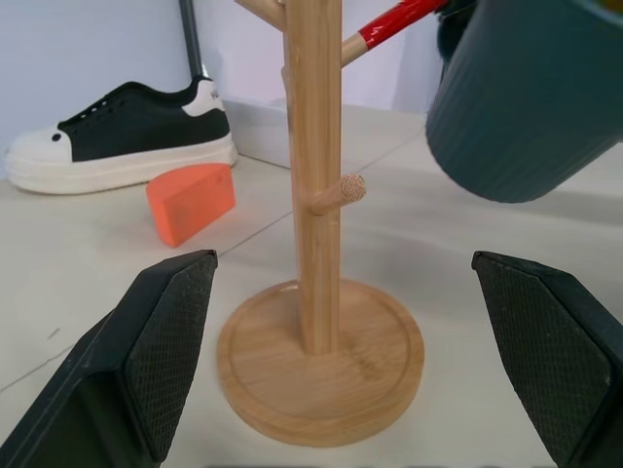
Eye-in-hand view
1. Would the robot find the shoe narrow enough for its fingers, which open to 5 cm?
A. Yes B. No
B.
2. Is the pale wooden mug tree at a smaller or larger distance from the camera than the shoe? Choose closer or farther.
A. farther B. closer
B.
3. From the camera's view, to reach the pale wooden mug tree, which way must the shoe travel horizontally?
A. left B. right
B.
4. Going by the picture alone, is the shoe up or down from the pale wooden mug tree? Choose one.
A. up B. down
A.
